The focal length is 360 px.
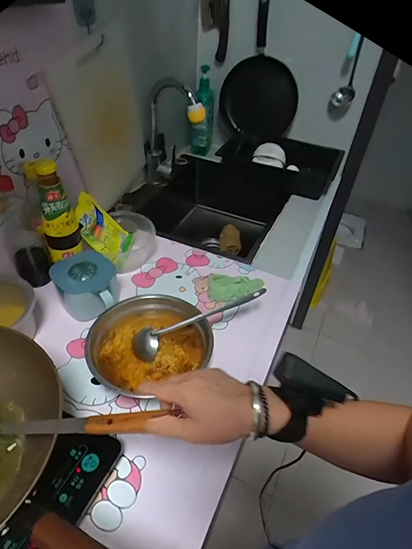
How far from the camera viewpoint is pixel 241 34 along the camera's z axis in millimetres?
1054

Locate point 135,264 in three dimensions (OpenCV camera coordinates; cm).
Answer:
(-16.8, -2.4, 85.7)

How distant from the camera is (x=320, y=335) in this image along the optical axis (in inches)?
73.17

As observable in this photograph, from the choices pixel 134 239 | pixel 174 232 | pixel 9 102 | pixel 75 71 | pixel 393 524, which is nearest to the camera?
pixel 393 524

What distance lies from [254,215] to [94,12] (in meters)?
0.771

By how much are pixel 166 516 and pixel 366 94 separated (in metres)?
1.038

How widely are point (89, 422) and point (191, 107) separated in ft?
2.510

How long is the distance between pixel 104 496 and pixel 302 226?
103.0 centimetres

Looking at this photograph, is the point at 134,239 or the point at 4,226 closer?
the point at 4,226

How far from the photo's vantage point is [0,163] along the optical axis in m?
0.661

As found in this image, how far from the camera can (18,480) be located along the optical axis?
459mm

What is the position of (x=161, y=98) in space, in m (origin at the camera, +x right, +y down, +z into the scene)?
(-0.142, -0.557, 1.137)

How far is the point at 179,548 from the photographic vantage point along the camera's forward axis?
46.0cm

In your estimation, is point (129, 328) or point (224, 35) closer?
point (129, 328)

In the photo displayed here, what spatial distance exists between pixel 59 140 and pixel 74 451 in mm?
612

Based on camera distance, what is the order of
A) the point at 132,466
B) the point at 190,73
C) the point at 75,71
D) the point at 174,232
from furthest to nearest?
the point at 174,232 → the point at 190,73 → the point at 75,71 → the point at 132,466

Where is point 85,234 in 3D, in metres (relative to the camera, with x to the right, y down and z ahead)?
(-0.253, -0.085, 0.758)

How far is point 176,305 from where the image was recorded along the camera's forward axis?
0.687 meters

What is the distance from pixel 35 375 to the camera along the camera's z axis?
1.697 ft

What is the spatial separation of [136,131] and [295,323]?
1.198m

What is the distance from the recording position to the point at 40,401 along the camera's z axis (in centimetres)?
49.5

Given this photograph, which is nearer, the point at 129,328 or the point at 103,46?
the point at 129,328

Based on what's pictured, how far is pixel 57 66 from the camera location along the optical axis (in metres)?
0.696
